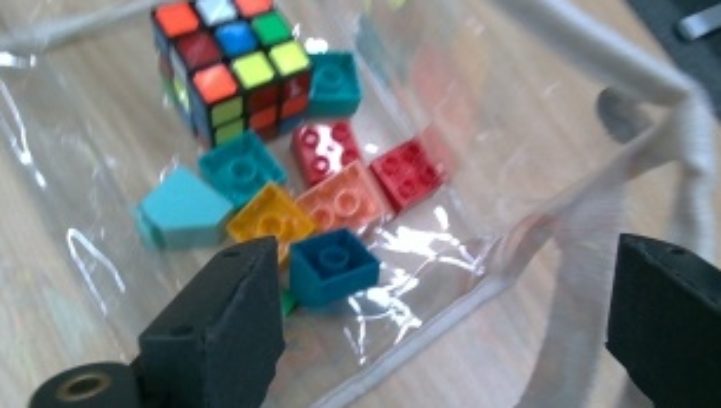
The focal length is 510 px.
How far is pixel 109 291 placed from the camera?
0.247 m

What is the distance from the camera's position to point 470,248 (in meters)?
0.299

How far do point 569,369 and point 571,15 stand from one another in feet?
0.284

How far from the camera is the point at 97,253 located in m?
0.252

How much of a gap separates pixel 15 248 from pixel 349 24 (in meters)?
0.225

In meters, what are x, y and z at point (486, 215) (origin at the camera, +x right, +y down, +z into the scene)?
(0.078, 0.007, 0.311)

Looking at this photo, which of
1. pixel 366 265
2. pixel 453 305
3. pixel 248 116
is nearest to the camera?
pixel 366 265

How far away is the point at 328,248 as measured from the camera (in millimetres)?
245

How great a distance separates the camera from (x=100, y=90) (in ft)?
0.931

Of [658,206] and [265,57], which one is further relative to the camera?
[658,206]

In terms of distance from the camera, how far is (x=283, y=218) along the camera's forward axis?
0.251m

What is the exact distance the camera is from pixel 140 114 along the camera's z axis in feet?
0.932

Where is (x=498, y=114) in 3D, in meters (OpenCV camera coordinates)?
(0.094, -0.060, 0.344)

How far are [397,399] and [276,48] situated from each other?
7.19 inches

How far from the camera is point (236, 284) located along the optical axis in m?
0.080

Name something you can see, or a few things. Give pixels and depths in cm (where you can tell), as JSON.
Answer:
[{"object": "white strap", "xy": [599, 291]}, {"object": "puzzle cube", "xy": [234, 60], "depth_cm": 24.3}]

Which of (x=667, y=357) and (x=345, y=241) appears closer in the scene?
(x=667, y=357)
